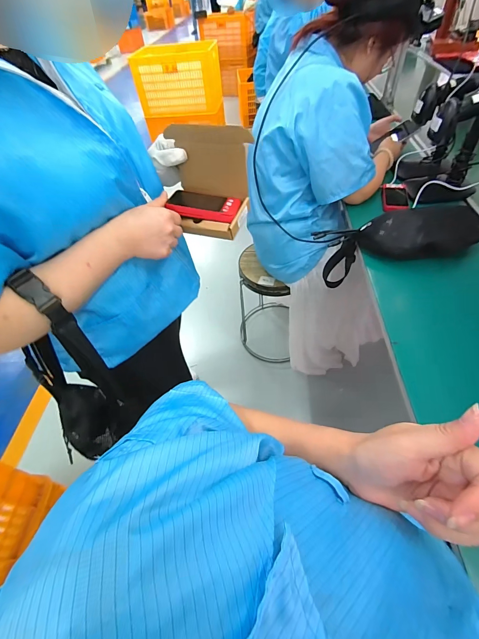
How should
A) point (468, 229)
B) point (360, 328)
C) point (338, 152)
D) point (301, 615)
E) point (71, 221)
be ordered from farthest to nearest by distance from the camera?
point (360, 328) > point (338, 152) > point (468, 229) > point (71, 221) > point (301, 615)

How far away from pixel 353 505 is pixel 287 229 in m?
0.80

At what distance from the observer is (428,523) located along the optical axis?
21.3 centimetres

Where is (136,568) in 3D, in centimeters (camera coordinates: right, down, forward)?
(-4.4, 10.7, 12.8)

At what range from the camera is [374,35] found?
720 millimetres

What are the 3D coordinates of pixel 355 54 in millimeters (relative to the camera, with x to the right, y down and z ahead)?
(294, -669, 753)

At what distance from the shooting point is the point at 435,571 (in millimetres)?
227

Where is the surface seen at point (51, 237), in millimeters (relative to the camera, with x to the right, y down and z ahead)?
(-237, -104, 375)

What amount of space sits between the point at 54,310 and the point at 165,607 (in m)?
0.36

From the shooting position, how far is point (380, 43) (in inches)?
28.68

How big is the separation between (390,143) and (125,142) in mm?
875

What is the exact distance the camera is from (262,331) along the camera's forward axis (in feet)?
4.92

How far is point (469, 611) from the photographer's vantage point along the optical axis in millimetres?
207

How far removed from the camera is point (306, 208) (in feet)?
2.93

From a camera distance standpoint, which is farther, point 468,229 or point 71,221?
point 468,229

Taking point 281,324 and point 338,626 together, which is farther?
point 281,324

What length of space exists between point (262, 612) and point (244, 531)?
3.3 centimetres

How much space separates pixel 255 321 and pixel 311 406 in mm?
507

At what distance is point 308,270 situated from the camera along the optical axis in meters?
0.99

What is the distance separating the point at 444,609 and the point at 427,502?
70 mm

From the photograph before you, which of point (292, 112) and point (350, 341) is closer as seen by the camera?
point (292, 112)

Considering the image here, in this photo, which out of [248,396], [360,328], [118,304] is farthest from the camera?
[248,396]

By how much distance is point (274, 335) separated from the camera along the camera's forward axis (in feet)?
4.82
